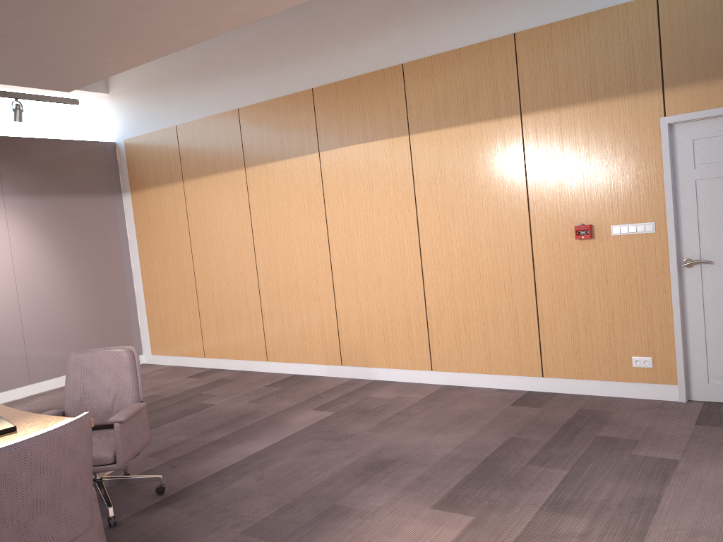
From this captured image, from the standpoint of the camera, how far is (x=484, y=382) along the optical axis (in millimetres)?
5724

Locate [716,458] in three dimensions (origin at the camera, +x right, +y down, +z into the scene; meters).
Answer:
(2.11, 1.11, 3.72)

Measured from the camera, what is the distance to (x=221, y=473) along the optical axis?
4304 mm

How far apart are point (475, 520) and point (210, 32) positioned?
12.1ft

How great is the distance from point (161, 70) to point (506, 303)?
16.9 ft

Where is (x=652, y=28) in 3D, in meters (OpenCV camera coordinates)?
(2.14, -1.78, 4.59)

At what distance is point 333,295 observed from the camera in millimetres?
6597

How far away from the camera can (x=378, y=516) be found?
11.3 ft

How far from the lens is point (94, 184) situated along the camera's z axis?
816cm

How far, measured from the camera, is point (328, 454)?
444 centimetres

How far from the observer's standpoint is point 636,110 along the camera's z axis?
4.72 meters

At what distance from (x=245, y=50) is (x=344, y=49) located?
1369mm

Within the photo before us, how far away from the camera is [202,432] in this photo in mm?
5249

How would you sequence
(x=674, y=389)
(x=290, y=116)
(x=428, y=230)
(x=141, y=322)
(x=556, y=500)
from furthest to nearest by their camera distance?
(x=141, y=322), (x=290, y=116), (x=428, y=230), (x=674, y=389), (x=556, y=500)

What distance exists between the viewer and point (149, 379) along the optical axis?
7.59 metres

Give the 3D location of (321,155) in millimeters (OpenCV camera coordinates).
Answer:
(-412, -1193, 6468)

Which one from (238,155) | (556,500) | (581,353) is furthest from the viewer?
(238,155)

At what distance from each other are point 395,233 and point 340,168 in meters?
0.91

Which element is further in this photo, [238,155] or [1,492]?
[238,155]

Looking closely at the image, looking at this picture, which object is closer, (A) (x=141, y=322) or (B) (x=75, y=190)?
(B) (x=75, y=190)

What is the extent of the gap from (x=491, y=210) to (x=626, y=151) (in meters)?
1.19

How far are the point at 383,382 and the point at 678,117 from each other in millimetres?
3526

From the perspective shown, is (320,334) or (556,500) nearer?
(556,500)
